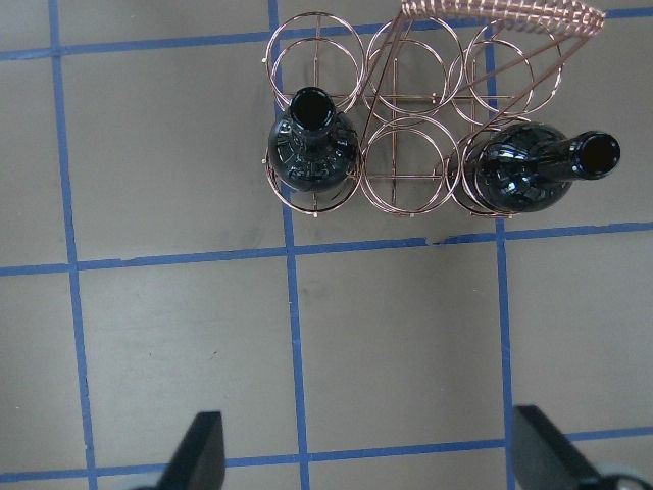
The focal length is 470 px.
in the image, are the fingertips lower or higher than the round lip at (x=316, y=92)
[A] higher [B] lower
B

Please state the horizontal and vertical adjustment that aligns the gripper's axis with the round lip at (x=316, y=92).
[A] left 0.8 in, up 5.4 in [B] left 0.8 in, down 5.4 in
A

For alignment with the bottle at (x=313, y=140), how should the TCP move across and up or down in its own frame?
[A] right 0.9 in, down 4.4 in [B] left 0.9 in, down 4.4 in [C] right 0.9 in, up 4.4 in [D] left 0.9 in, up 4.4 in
D

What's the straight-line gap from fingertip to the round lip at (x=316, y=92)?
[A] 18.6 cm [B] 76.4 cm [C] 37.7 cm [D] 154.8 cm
A

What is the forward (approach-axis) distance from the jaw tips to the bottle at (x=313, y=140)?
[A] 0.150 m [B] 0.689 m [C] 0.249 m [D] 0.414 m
A

